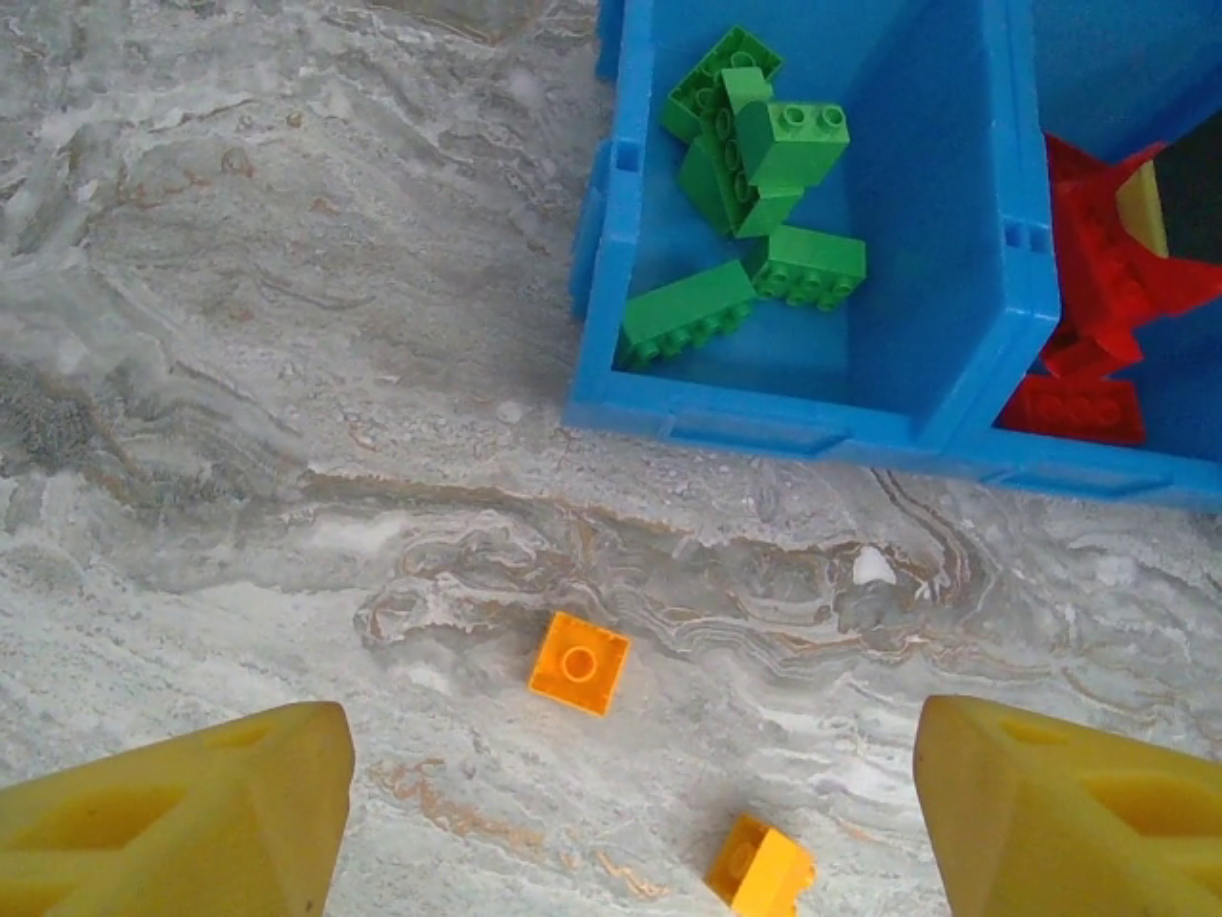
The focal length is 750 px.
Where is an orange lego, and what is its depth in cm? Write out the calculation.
Position in the image: (579, 667)
Edges: (541, 649), (618, 677)
Apparent span = √((618 - 541)² + (677 - 649)²) = 82 px
Physical span ≈ 3.2 cm
Depth = focal length · physical span / apparent span = 750 · 3.2 / 82 = 29.3 cm
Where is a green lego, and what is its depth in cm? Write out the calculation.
Position in the image: (795, 266)
Edges: (747, 257), (862, 279)
Apparent span = √((862 - 747)² + (279 - 257)²) = 117 px
Physical span ≈ 5.3 cm
Depth = focal length · physical span / apparent span = 750 · 5.3 / 117 = 34.0 cm
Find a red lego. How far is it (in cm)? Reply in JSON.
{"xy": [1093, 409], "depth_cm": 36.2}
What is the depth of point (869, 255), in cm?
36.0
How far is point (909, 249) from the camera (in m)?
0.33
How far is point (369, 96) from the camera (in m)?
0.36
